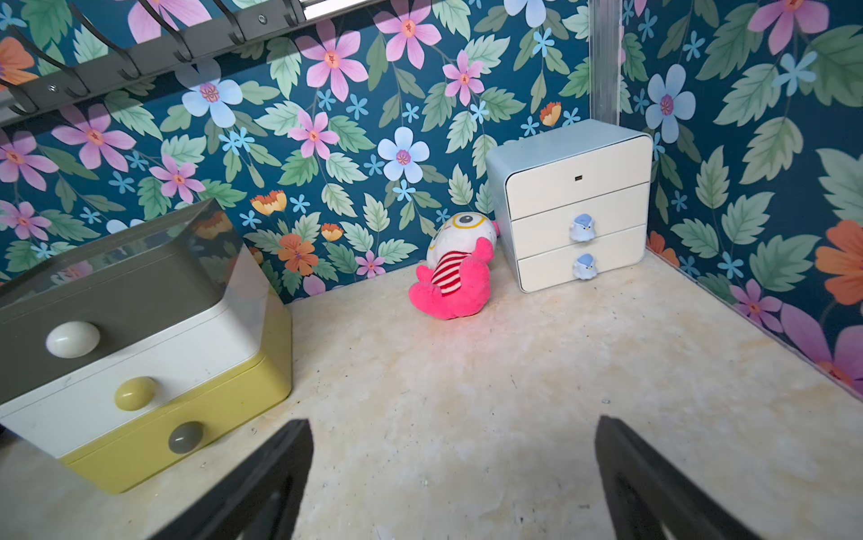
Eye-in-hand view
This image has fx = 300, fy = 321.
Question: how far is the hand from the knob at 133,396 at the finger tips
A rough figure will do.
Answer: It's 36 centimetres.

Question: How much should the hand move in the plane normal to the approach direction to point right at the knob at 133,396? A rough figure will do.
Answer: It's 30 centimetres left and 14 centimetres down.

